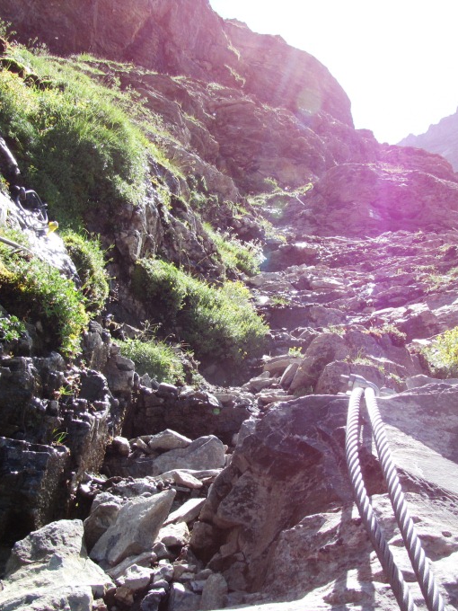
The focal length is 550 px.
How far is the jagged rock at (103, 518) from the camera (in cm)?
380.5
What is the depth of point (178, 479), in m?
4.39
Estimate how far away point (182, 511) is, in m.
3.79
